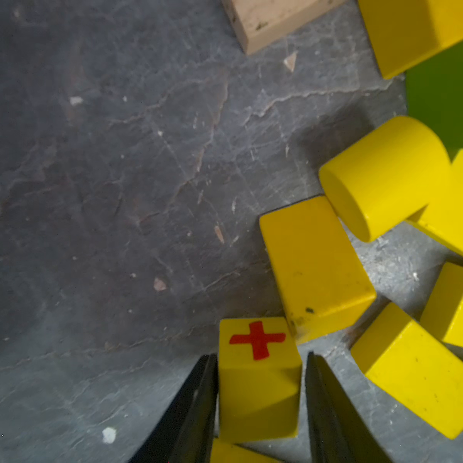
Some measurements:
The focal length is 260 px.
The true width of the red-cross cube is 1.1 inches.
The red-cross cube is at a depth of 3.4 inches.
